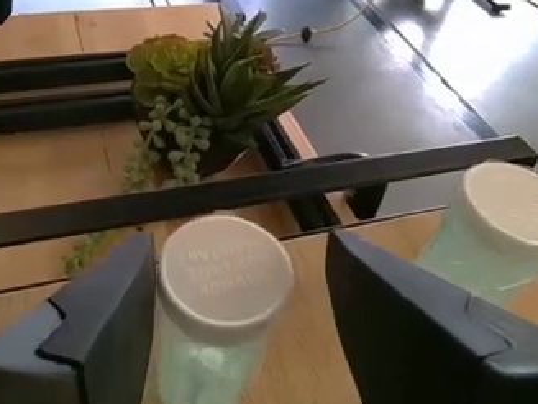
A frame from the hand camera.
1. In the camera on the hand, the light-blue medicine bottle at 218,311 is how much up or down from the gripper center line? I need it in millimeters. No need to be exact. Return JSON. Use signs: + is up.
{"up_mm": -4}
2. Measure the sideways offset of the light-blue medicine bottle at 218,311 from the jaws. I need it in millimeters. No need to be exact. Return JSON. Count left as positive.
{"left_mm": 7}
